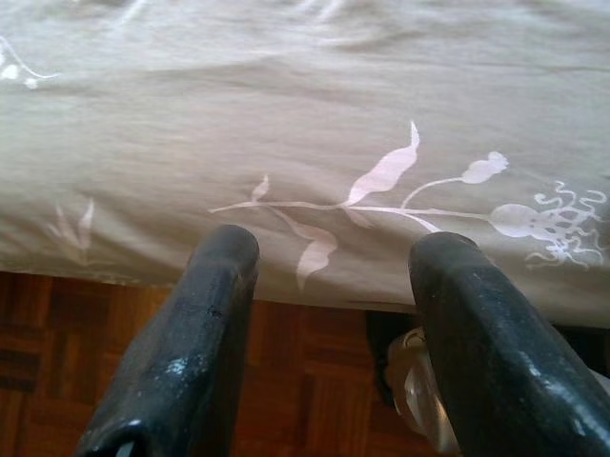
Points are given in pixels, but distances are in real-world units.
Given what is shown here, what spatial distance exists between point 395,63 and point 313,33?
63 mm

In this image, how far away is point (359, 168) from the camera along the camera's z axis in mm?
262

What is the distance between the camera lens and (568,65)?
25.1 centimetres

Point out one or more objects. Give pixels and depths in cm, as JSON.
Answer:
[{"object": "bed sheet", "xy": [315, 114], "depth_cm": 26.8}]

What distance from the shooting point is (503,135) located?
25.1cm

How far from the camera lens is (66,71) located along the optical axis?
11.05 inches

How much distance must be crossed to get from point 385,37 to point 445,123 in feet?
0.24

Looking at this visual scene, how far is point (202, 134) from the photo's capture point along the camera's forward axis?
0.27m

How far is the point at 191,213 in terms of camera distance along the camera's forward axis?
0.28 m

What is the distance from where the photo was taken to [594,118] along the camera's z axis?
0.24 meters

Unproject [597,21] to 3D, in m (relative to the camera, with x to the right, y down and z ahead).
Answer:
(0.196, -0.139, 0.250)

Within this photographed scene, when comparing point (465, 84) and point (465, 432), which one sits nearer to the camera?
point (465, 432)

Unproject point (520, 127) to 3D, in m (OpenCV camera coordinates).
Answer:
(0.145, -0.069, 0.250)

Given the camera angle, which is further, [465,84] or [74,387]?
[74,387]

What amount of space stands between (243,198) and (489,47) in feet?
0.66

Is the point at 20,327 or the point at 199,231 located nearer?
the point at 199,231

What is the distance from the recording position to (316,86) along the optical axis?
0.885 ft

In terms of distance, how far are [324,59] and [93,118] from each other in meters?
0.17
